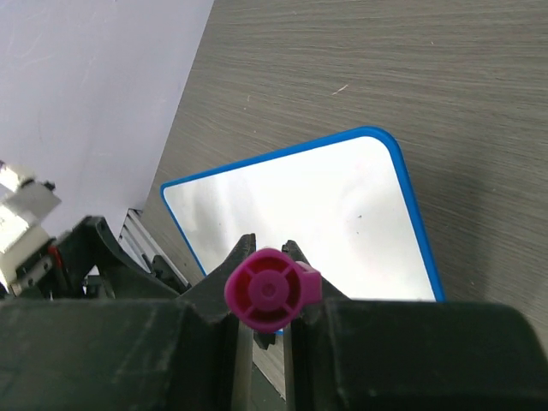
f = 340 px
1. Which is farther out, pixel (436, 227) or pixel (104, 40)?
1) pixel (104, 40)
2) pixel (436, 227)
1) pixel (104, 40)
2. Which lies at a shorter distance from the camera: pixel (228, 265) or pixel (208, 38)?
1) pixel (228, 265)
2) pixel (208, 38)
1) pixel (228, 265)
3. Find the distance between pixel (100, 224) and the camera.
1) 19cm
2) 32cm
3) 55cm
2) 32cm
4. the depth at pixel (110, 240)?
1) 15cm
2) 153cm
3) 71cm
4) 33cm
4) 33cm
